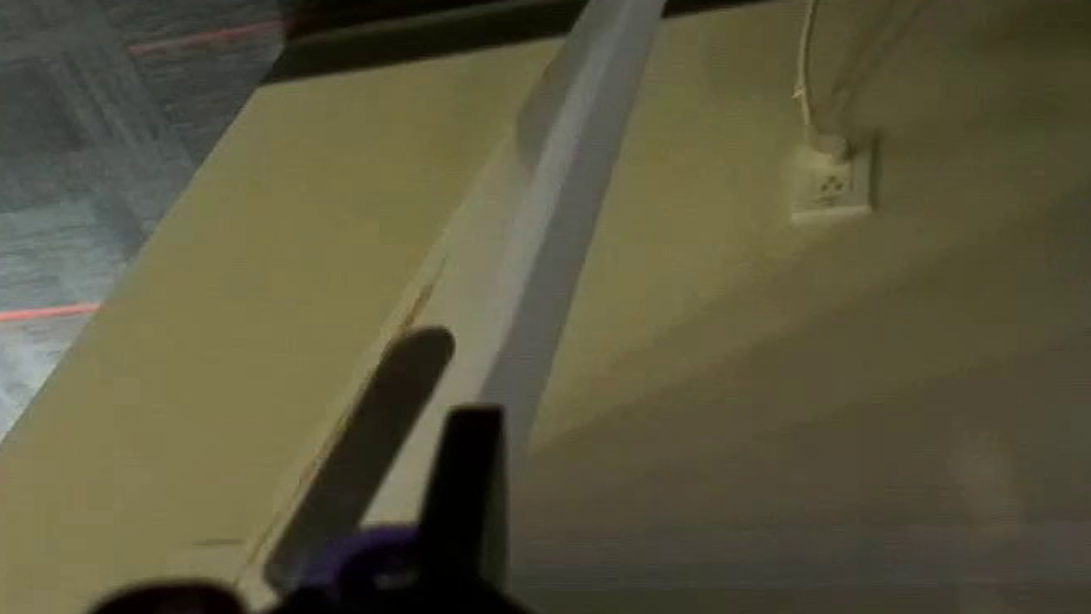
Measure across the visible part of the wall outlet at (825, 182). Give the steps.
Physical size ≈ 7.5 cm
Opposite edges: (789, 182), (872, 182)
Apparent size = 872 - 789 = 83 px
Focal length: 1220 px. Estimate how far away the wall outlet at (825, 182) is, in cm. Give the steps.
Distance from the camera = focal length · physical size / apparent size = 1220 · 7.5 / 83 = 110.2 cm
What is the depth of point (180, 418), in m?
1.10
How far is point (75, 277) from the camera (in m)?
2.21
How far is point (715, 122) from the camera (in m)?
1.26
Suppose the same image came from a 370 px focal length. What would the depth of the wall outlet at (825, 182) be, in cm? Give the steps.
Distance from the camera = focal length · physical size / apparent size = 370 · 7.5 / 83 = 33.4 cm
